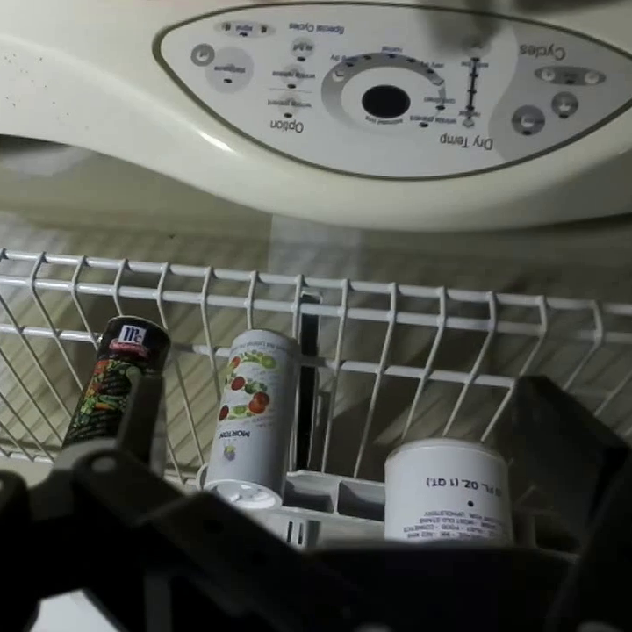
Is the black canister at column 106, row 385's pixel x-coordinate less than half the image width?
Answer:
yes
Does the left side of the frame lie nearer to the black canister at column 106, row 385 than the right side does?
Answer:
yes
